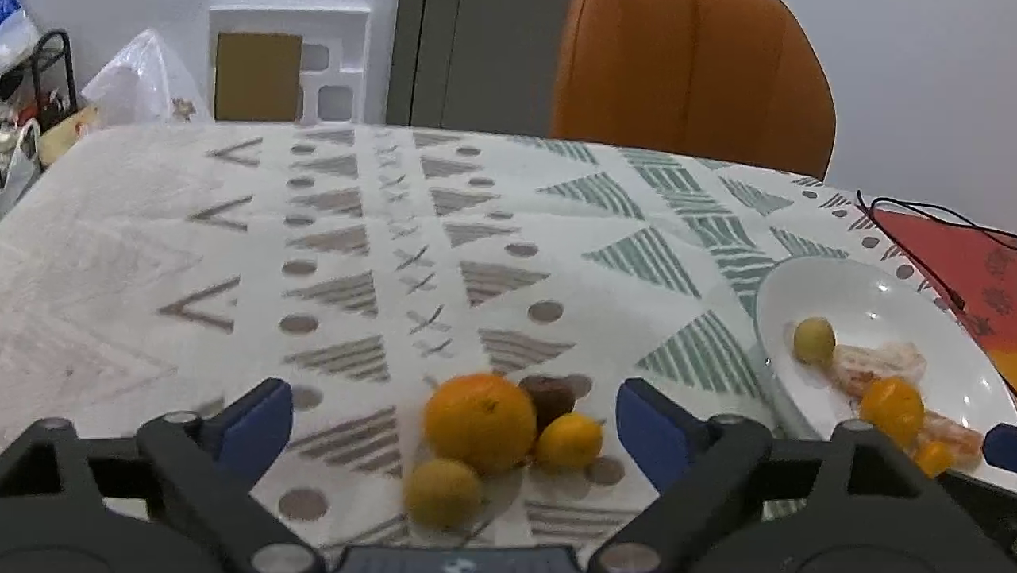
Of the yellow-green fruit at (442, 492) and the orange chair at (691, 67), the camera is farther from the orange chair.
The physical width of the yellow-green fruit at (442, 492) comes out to 1 in.
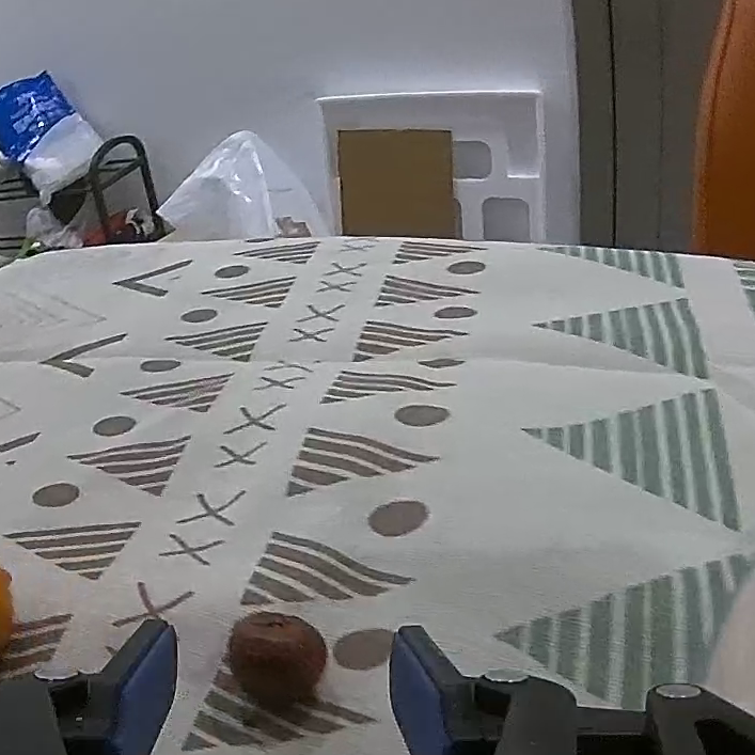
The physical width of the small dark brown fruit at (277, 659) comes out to 1 in.
